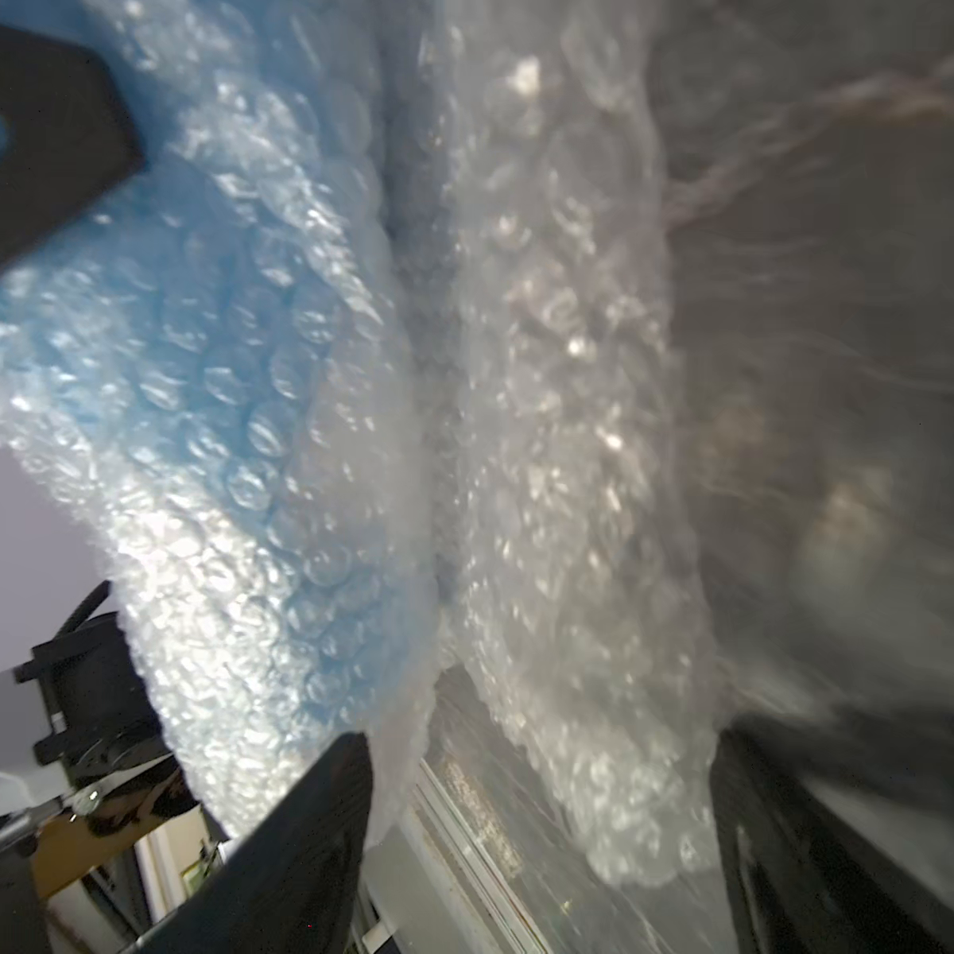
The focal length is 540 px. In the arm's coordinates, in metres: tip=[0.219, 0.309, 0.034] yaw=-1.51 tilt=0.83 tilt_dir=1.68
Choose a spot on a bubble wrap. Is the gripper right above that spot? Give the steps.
Bubble wrap: pixel (181, 362)
Spot straight below the gripper: (635, 683)
Error right in the picture ≈ -0.065 m
Error up in the picture ≈ 0.060 m
Picture right, in the arm's axes = (cos(yaw), sin(yaw)) = (cos(-1.51), sin(-1.51)) = (0.061, -0.998)
Picture up, in the arm's axes = (-sin(yaw), cos(yaw)) = (0.998, 0.061)
Move = error right × picture right + error up × picture up = -0.065 × (0.061, -0.998) + 0.060 × (0.998, 0.061) = (0.056, 0.069) m
Goal = tip + move = (0.219, 0.309) + (0.056, 0.069) = (0.275, 0.378) m
Distance to move = √(0.056² + 0.069²) = 0.089 m
Lined up (within 0.02 m)? 0.089 ≥ 0.02, so no
